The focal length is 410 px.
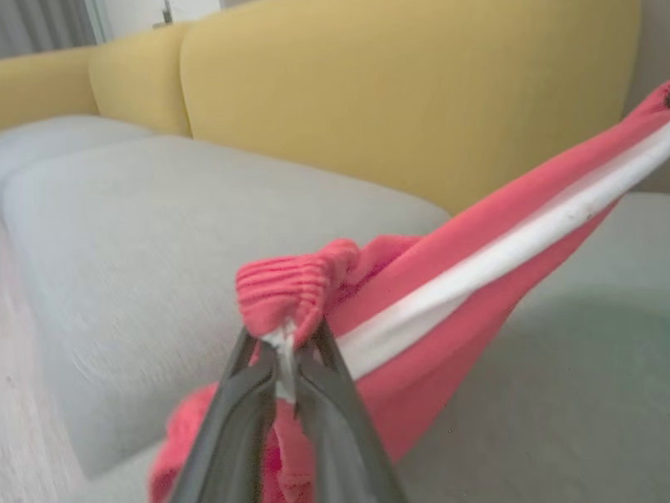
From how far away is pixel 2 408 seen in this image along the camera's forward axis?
722mm

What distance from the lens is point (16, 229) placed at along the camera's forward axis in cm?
73.6

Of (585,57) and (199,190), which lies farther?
(199,190)

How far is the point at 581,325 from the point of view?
1.052 ft

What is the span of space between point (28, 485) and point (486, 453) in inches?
29.53

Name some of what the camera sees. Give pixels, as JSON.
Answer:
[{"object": "garment", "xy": [461, 291]}]

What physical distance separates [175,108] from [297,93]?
2.255 feet

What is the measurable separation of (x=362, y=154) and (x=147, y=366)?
1.881 ft

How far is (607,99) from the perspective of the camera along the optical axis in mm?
660

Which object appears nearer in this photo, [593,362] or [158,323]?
[593,362]

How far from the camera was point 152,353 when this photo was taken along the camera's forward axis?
35.9cm

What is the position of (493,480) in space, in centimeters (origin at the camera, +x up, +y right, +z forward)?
(-11.7, 8.1, 20.6)

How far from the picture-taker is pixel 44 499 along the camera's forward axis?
56.0cm

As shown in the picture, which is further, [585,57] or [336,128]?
[336,128]

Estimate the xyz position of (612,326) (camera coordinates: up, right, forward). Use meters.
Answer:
(-0.056, 0.203, 0.316)

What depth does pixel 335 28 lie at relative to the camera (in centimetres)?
76.8

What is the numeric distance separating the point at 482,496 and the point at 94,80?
2.45m

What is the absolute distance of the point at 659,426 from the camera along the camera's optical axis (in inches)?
9.05
